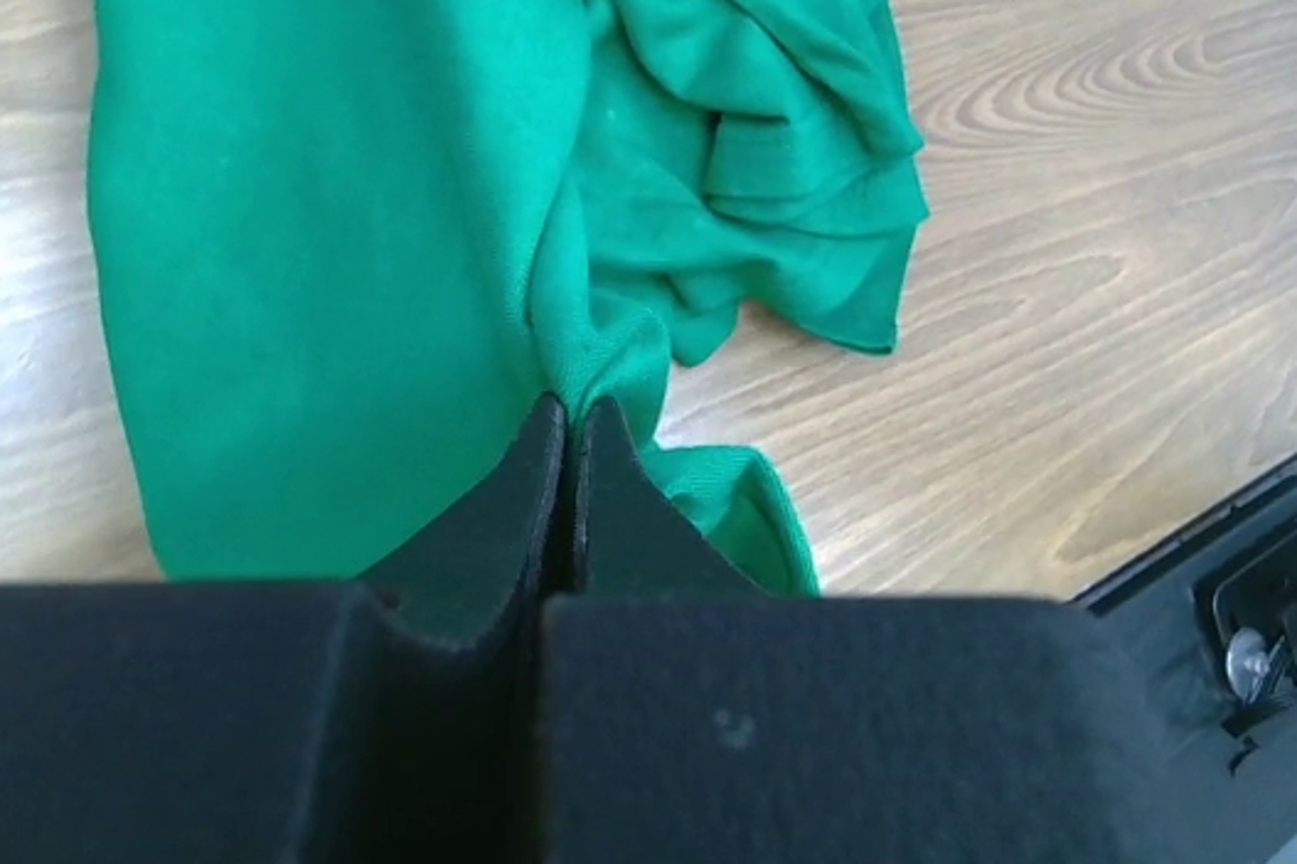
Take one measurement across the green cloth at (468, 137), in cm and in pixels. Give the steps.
Real size ≈ 21.9 cm
Edges: (92, 129), (917, 147)
Size in the image = sqrt((917 - 92)^2 + (147 - 129)^2) = 825 px
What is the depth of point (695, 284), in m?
0.279
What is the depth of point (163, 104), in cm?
22.0
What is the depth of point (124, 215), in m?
0.213
